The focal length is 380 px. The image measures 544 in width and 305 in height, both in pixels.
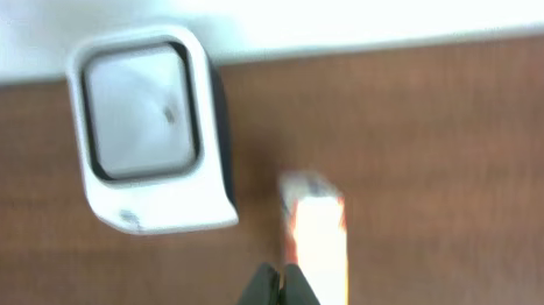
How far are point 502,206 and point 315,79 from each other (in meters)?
0.161

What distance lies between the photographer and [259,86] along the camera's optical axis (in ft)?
1.004

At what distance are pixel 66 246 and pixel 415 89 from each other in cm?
29.4

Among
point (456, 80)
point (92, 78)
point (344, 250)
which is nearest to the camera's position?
point (92, 78)

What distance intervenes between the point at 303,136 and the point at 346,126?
34 millimetres

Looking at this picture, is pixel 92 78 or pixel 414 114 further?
pixel 414 114

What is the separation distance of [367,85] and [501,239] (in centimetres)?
14.1

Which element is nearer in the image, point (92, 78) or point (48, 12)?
point (92, 78)

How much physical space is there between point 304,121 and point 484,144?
0.426 ft

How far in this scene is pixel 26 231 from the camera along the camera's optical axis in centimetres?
30.4

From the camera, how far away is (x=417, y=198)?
26.3 centimetres

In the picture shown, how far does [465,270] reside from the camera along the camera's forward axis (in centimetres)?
24.6

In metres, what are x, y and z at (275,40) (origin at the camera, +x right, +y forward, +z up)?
(0.003, 0.301, 0.090)

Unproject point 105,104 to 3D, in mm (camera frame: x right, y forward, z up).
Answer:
(-102, 233, 30)

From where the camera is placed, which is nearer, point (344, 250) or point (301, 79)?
point (344, 250)

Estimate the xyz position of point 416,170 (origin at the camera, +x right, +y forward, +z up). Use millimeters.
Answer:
(103, 269, -13)

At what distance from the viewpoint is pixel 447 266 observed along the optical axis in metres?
0.249

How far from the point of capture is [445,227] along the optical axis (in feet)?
0.837

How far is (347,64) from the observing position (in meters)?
0.299

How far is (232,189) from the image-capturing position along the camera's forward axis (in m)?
0.271

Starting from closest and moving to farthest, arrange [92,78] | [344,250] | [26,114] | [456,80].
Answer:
[92,78] < [344,250] < [456,80] < [26,114]

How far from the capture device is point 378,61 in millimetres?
296

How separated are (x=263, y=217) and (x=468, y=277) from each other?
14.2 centimetres
